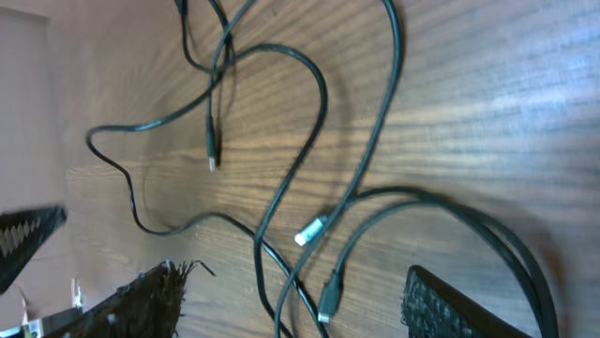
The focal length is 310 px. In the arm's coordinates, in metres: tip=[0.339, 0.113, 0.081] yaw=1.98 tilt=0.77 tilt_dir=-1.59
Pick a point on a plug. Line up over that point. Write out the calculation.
Plug: at (332, 290)
Going straight down, the gripper lands at: (411, 216)
Error right in the picture ~ -0.047 m
Error up in the picture ~ -0.059 m
Picture right, in the arm's axes = (cos(yaw), sin(yaw)) = (cos(1.98), sin(1.98)) = (-0.398, 0.917)
Picture up, in the arm's axes = (-sin(yaw), cos(yaw)) = (-0.917, -0.398)
Move = error right * picture right + error up * picture up = -0.047 * (-0.398, 0.917) + (-0.059) * (-0.917, -0.398) = (0.073, -0.020) m
Goal = tip + move = (0.339, 0.113) + (0.073, -0.020) = (0.412, 0.093) m
Distance to move = sqrt(0.073**2 + (-0.020)**2) = 0.076 m
Lined up already (within 0.02 m)? 0.076 >= 0.02, so no
